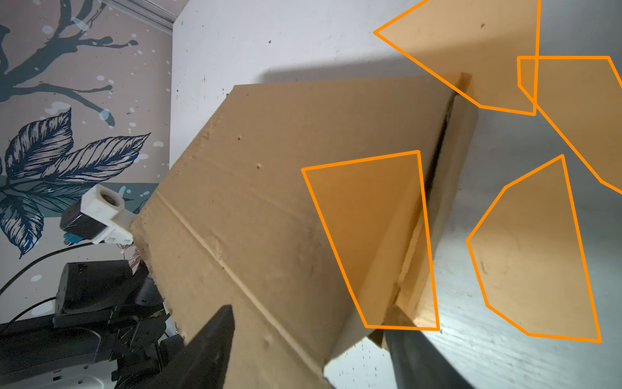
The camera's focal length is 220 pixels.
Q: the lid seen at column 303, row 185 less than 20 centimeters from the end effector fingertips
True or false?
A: true
